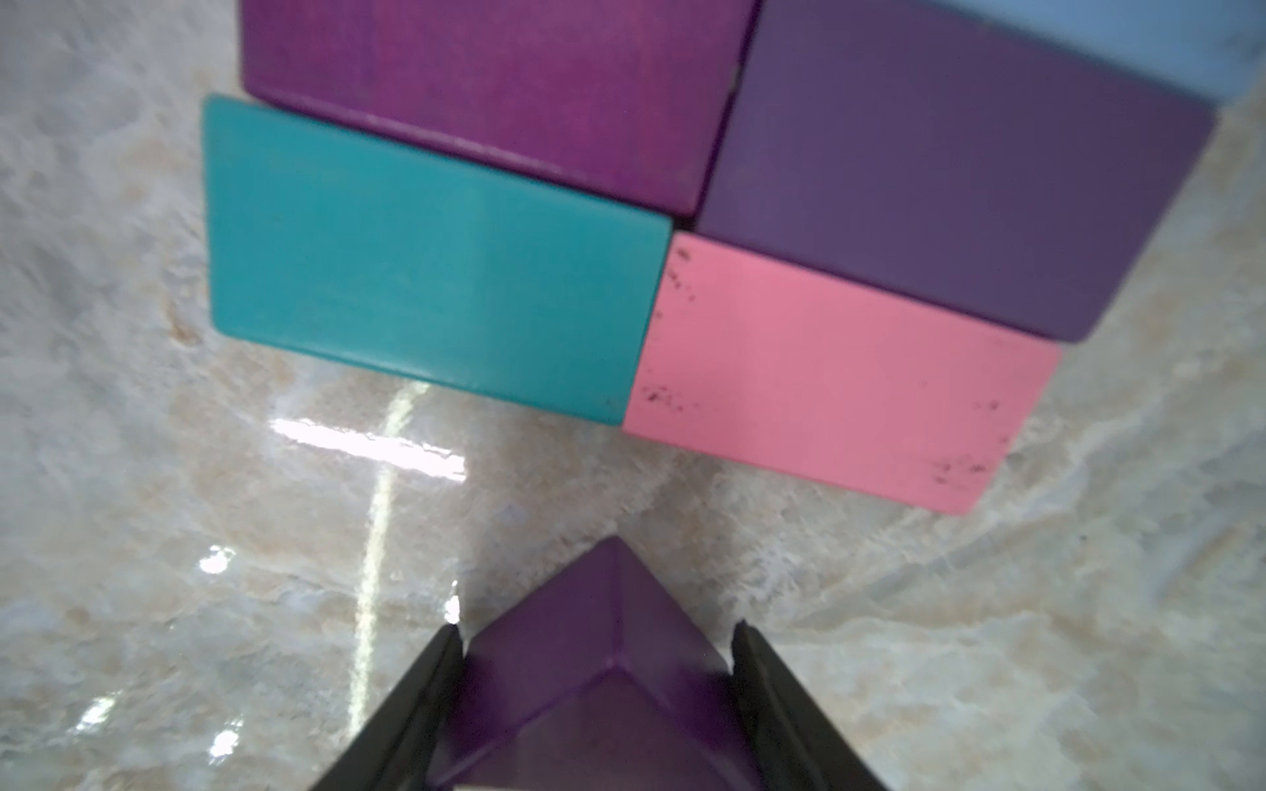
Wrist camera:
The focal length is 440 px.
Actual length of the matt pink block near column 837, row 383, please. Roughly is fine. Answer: 6 cm.
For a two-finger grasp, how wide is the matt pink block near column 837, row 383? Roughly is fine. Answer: 3 cm.
